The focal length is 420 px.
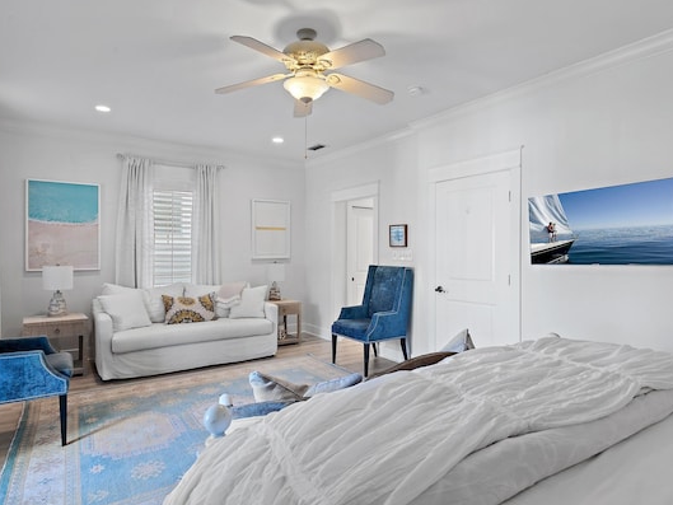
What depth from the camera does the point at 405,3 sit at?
7.81ft

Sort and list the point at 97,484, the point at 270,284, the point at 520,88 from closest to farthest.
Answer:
the point at 97,484
the point at 520,88
the point at 270,284

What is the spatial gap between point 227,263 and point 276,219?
3.38 ft

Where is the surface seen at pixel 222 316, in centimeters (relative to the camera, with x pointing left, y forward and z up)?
(139, 504, -77)

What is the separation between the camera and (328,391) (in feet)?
5.04

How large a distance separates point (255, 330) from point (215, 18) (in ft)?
11.0

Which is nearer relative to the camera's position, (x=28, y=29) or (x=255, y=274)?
(x=28, y=29)

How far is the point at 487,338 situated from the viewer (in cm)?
394

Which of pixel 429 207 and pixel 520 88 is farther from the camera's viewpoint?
pixel 429 207

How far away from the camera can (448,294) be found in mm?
4328

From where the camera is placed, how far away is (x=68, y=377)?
9.13 ft

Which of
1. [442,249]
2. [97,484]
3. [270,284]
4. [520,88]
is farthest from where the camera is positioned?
[270,284]

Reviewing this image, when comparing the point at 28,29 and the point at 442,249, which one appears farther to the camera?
the point at 442,249

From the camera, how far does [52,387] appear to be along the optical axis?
266 centimetres

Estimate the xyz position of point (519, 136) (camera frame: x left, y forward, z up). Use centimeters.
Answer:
(-156, 368, 99)

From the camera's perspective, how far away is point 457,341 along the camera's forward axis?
223 centimetres

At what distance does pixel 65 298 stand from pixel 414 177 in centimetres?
423

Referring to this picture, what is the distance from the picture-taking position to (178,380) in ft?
13.5

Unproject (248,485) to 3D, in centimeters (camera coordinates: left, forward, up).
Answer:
(19, 89, -49)

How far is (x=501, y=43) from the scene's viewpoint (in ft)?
9.43

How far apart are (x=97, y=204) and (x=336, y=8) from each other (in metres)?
3.87

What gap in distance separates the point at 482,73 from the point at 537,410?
2.85 metres

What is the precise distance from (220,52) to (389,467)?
2.88 metres
